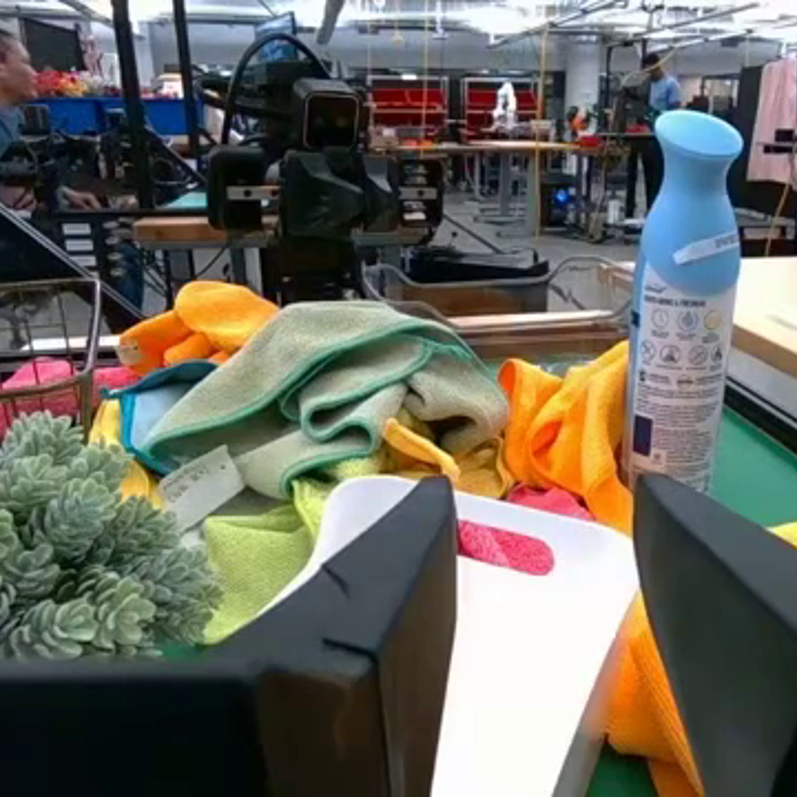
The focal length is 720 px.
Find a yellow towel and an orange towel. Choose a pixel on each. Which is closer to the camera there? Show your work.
Yellow towel: pixel (643, 720), depth ≈ 27.8 cm
Orange towel: pixel (220, 313), depth ≈ 60.8 cm
Depths: 27.8 < 60.8
Closer to the camera: yellow towel
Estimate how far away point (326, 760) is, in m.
0.045
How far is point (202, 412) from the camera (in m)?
0.472
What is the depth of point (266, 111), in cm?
59.5
